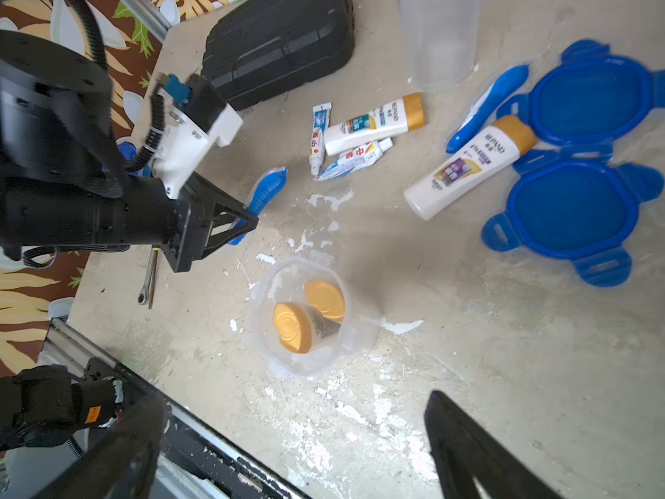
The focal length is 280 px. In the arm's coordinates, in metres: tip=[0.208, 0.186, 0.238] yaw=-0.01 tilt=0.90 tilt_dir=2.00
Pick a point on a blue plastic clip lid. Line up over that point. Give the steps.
Blue plastic clip lid: pixel (570, 215)
Where the gripper would land: (401, 369)
Gap right in the picture ≈ 0.156 m
Gap up in the picture ≈ 0.123 m
Picture right, in the arm's axes = (cos(yaw), sin(yaw)) = (cos(-0.01), sin(-0.01)) = (1.000, -0.010)
Picture up, in the arm's axes = (-sin(yaw), cos(yaw)) = (0.010, 1.000)
Move = gap right * picture right + gap up * picture up = 0.156 * (1.000, -0.010) + 0.123 * (0.010, 1.000) = (0.157, 0.121) m
New position = tip + move = (0.208, 0.186) + (0.157, 0.121) = (0.365, 0.307) m
Distance to move = sqrt(0.157^2 + 0.121^2) = 0.198 m
Lined up before the move (within 0.02 m)? 0.198 >= 0.02, so no
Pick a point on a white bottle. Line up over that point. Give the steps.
White bottle: pixel (503, 141)
Where the gripper would land: (401, 369)
Gap right in the picture ≈ 0.120 m
Gap up in the picture ≈ 0.195 m
Picture right, in the arm's axes = (cos(yaw), sin(yaw)) = (cos(-0.01), sin(-0.01)) = (1.000, -0.010)
Picture up, in the arm's axes = (-sin(yaw), cos(yaw)) = (0.010, 1.000)
Move = gap right * picture right + gap up * picture up = 0.120 * (1.000, -0.010) + 0.195 * (0.010, 1.000) = (0.122, 0.194) m
New position = tip + move = (0.208, 0.186) + (0.122, 0.194) = (0.330, 0.380) m
Distance to move = sqrt(0.122^2 + 0.194^2) = 0.229 m
Lined up before the move (within 0.02 m)? 0.229 >= 0.02, so no
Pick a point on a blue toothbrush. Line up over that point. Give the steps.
Blue toothbrush: pixel (511, 80)
Where the gripper would land: (401, 369)
Gap right in the picture ≈ 0.141 m
Gap up in the picture ≈ 0.262 m
Picture right, in the arm's axes = (cos(yaw), sin(yaw)) = (cos(-0.01), sin(-0.01)) = (1.000, -0.010)
Picture up, in the arm's axes = (-sin(yaw), cos(yaw)) = (0.010, 1.000)
Move = gap right * picture right + gap up * picture up = 0.141 * (1.000, -0.010) + 0.262 * (0.010, 1.000) = (0.144, 0.261) m
New position = tip + move = (0.208, 0.186) + (0.144, 0.261) = (0.352, 0.447) m
Distance to move = sqrt(0.144^2 + 0.261^2) = 0.298 m
Lined up before the move (within 0.02 m)? 0.298 >= 0.02, so no
